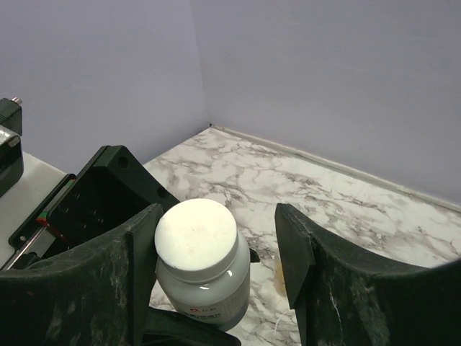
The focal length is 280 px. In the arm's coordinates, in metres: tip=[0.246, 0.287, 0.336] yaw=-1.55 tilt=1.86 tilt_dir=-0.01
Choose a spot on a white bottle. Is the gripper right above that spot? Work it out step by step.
White bottle: pixel (202, 250)
Spot straight below the gripper: (218, 209)
Error right in the image ≈ -0.007 m
Error up in the image ≈ -0.029 m
Image right, in the arm's axes = (cos(yaw), sin(yaw)) = (cos(-1.55), sin(-1.55)) = (0.021, -1.000)
Image up, in the arm's axes = (-sin(yaw), cos(yaw)) = (1.000, 0.021)
Move = error right · image right + error up · image up = -0.007 · (0.021, -1.000) + (-0.029) · (1.000, 0.021) = (-0.029, 0.006) m
Goal = tip + move = (0.246, 0.287) + (-0.029, 0.006) = (0.217, 0.293) m
Distance to move = √((-0.029)² + 0.006²) = 0.030 m
Lined up (within 0.02 m)? 0.030 ≥ 0.02, so no
